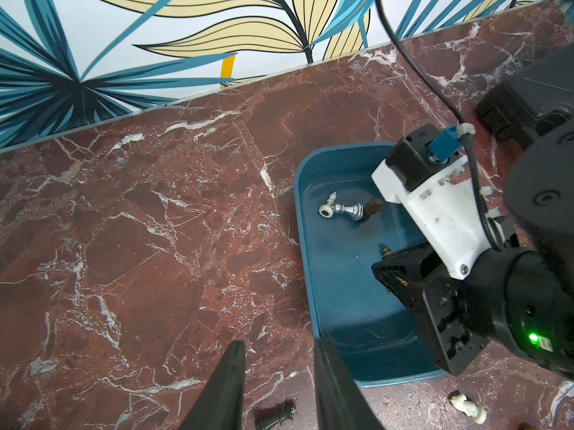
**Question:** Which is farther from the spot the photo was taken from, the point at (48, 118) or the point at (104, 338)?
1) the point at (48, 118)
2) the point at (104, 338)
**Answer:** 1

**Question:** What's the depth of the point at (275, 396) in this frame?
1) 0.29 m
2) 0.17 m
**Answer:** 1

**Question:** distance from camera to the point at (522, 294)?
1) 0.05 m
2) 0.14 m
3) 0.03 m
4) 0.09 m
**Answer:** 2

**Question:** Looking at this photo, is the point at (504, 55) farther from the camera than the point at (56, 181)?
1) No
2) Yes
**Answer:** 2

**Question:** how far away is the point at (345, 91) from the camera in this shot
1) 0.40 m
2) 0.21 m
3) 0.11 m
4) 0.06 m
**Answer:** 1

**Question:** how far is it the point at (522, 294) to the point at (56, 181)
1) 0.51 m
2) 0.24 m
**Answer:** 1

